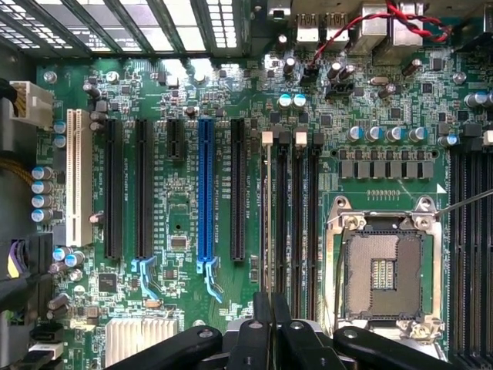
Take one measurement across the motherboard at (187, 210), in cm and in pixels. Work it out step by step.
True size ≈ 27.1 cm
Opposite edges: (32, 215), (449, 202)
Size in the image = √((449 − 32)² + (215 − 202)²) = 417 px
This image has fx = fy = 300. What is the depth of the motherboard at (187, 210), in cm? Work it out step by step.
Depth = focal length × true size / size in the image = 300 × 27.1 / 417 = 19.5 cm
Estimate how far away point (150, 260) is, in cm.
19.4
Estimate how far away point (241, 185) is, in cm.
19.6
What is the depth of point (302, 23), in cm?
18.4
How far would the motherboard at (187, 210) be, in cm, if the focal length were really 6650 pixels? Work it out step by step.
Depth = focal length × true size / size in the image = 6650 × 27.1 / 417 = 432.2 cm
